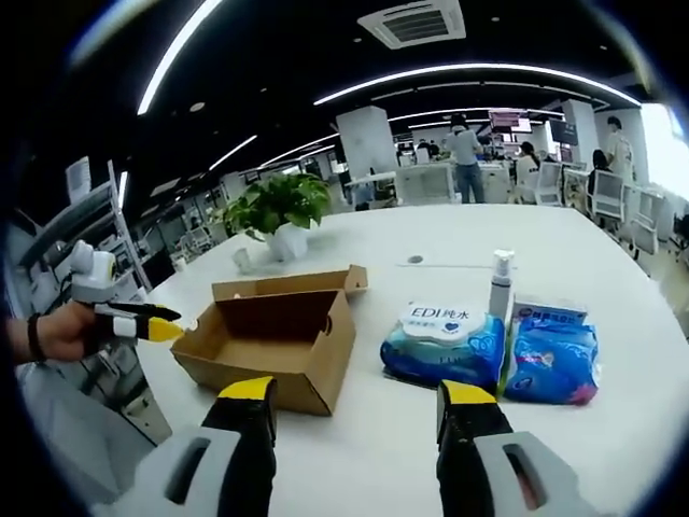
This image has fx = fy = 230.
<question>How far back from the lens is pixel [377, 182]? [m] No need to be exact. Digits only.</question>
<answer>4.3</answer>
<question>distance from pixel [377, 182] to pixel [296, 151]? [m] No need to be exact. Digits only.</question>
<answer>2.5</answer>
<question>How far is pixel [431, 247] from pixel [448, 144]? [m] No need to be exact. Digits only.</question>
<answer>2.5</answer>
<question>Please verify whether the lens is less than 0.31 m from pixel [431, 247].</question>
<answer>no</answer>
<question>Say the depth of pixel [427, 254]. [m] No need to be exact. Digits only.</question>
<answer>0.6</answer>
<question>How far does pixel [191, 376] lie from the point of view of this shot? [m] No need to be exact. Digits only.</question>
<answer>0.3</answer>
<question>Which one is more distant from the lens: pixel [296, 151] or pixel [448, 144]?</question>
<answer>pixel [296, 151]</answer>
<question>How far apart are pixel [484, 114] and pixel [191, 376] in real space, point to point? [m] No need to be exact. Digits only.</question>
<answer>6.7</answer>
